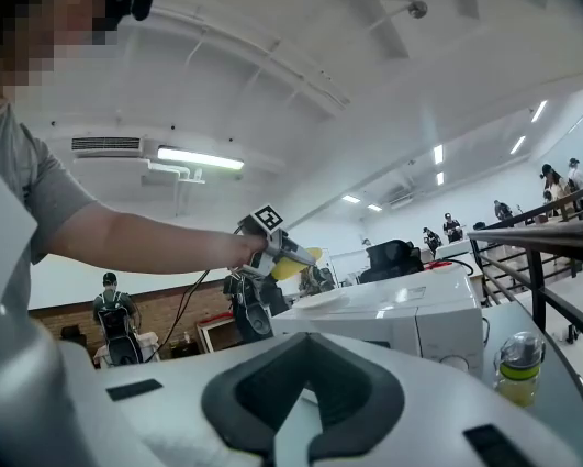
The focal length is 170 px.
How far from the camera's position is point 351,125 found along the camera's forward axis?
7.354ft

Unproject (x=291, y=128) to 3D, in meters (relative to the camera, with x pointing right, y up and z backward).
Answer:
(-0.033, 1.770, -2.580)

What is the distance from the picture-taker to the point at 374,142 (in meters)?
2.009

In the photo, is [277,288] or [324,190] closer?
[324,190]

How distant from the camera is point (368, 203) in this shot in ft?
17.215

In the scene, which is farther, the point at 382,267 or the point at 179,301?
the point at 179,301

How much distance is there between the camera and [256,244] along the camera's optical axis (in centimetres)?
33.2

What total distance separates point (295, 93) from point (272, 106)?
56.3 cm

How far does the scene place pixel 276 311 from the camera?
311.9 cm

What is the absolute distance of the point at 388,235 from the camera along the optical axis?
5.632 metres

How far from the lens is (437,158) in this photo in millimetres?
2992

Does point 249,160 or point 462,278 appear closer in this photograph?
point 462,278

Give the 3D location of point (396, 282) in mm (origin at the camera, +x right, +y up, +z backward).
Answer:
(252, -117, -339)

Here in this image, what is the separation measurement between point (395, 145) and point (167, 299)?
421.5 cm

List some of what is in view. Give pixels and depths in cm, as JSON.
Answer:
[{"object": "corn cob", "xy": [282, 269], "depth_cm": 38.2}, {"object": "plate", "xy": [314, 302], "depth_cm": 36.4}]

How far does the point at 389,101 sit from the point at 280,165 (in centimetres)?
213.9

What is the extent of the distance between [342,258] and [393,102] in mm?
4519

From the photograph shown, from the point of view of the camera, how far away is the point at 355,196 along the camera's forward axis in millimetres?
4762
